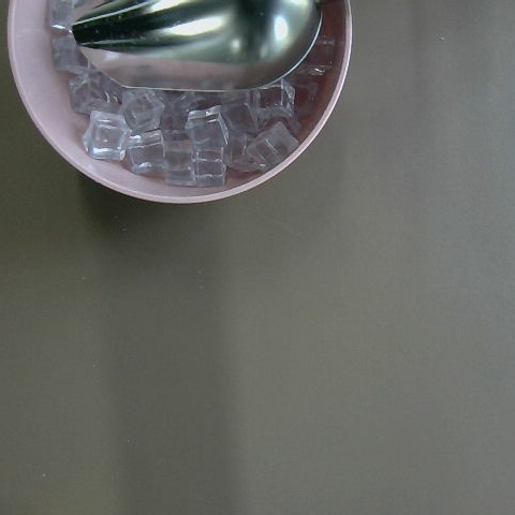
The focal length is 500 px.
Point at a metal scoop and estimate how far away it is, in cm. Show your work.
Pixel: (203, 45)
Edges: (81, 45), (311, 45)
Size in the image = 311 - 81 = 230 px
Physical size: about 14.1 cm
Distance from the camera = focal length * physical size / size in the image = 500 * 14.1 / 230 = 30.7 cm
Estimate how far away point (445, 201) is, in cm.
39.1
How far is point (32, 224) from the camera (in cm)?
38.7
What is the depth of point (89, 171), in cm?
29.1
